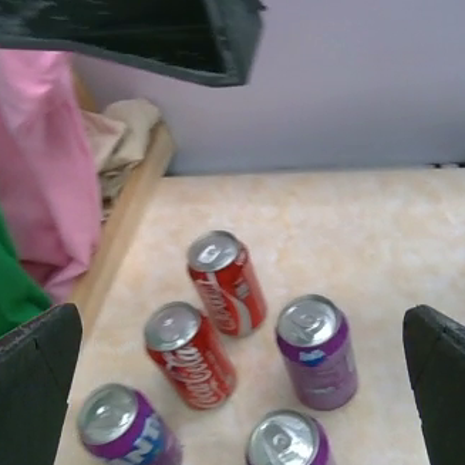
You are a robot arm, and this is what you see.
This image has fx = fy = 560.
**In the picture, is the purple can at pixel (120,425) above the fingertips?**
no

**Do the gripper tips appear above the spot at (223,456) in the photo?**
yes

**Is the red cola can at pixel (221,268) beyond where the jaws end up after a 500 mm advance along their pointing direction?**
no

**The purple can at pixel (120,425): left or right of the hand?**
left

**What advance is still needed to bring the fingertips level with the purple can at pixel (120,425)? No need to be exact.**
98 mm

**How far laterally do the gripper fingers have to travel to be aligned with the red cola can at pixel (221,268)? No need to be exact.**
left by 21 mm

